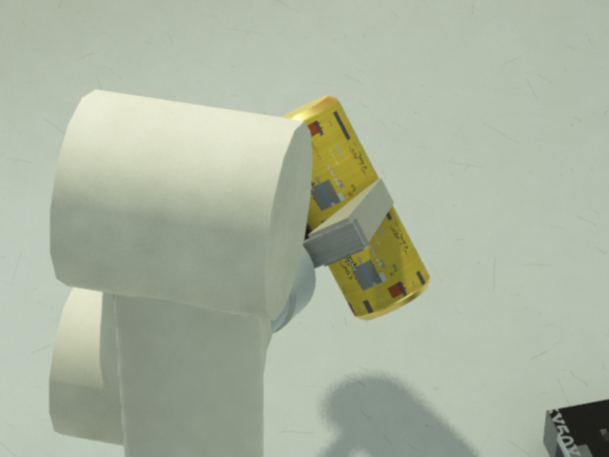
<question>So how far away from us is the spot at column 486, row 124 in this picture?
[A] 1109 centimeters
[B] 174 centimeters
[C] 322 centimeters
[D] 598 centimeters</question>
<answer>[B] 174 centimeters</answer>
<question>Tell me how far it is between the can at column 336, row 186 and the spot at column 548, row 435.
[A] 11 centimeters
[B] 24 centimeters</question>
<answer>[B] 24 centimeters</answer>
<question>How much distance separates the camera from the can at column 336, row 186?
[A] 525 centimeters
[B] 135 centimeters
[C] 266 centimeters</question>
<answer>[B] 135 centimeters</answer>
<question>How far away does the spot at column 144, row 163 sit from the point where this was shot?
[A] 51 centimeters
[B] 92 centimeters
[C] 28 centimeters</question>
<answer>[B] 92 centimeters</answer>
